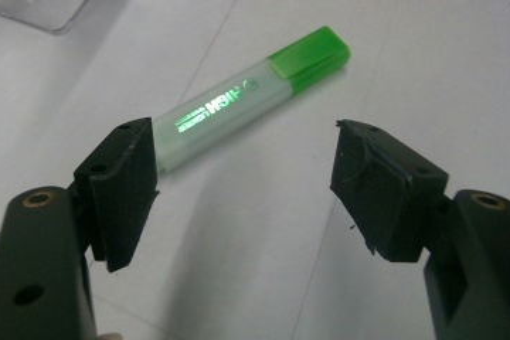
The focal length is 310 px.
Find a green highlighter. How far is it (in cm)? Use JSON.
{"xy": [251, 99], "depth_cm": 15.0}
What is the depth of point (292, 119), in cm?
16.0
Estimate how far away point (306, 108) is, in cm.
16.3
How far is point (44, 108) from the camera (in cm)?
16.6
